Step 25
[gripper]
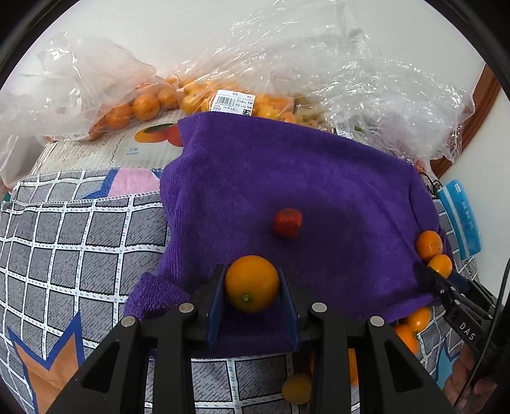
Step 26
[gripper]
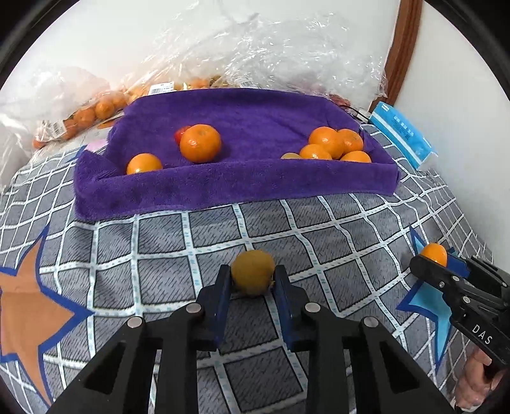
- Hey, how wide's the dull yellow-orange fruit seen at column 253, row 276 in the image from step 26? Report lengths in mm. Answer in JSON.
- {"value_mm": 25}
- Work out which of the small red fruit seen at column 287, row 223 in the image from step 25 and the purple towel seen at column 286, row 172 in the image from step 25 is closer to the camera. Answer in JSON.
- {"value": "small red fruit"}
